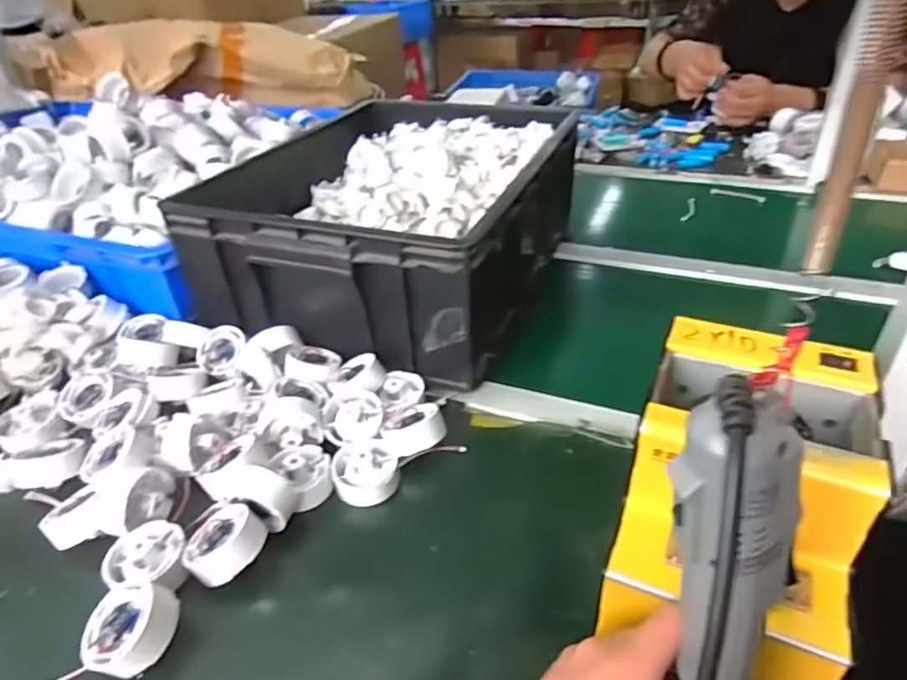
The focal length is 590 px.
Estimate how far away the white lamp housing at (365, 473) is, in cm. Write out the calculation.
Opposite edges: (331, 473), (400, 473)
Actual span ≈ 5.9 cm
Apparent span = 400 − 331 = 69 px
Depth = focal length × actual span / apparent span = 590 × 5.9 / 69 = 50.4 cm
